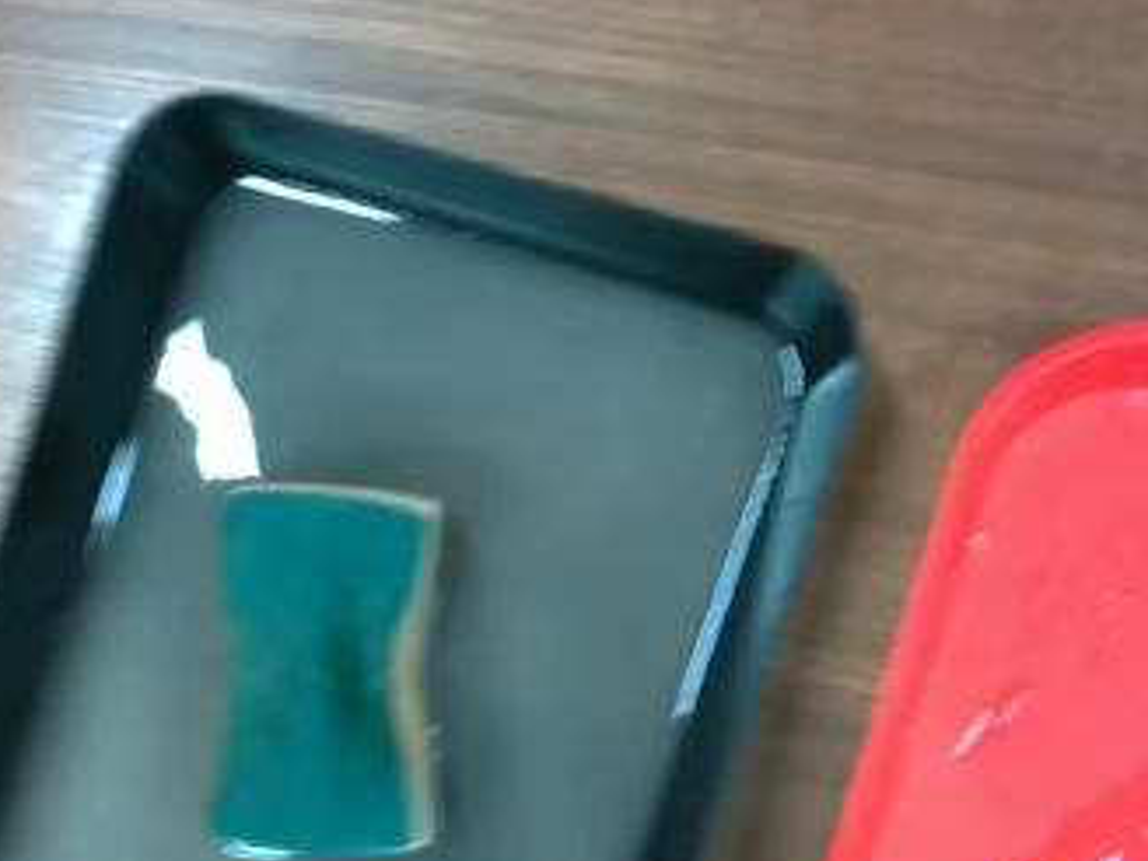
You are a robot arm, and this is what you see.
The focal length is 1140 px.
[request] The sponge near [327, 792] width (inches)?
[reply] The sponge near [327, 792]: about 1.9 in.
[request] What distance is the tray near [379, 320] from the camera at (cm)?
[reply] About 31.0 cm.
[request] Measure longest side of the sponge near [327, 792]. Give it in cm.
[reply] I make the sponge near [327, 792] about 8.9 cm.
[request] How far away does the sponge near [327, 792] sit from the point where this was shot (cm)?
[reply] 27.6 cm or so.
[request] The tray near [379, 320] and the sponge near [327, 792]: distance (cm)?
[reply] Roughly 12.6 cm in a straight line.
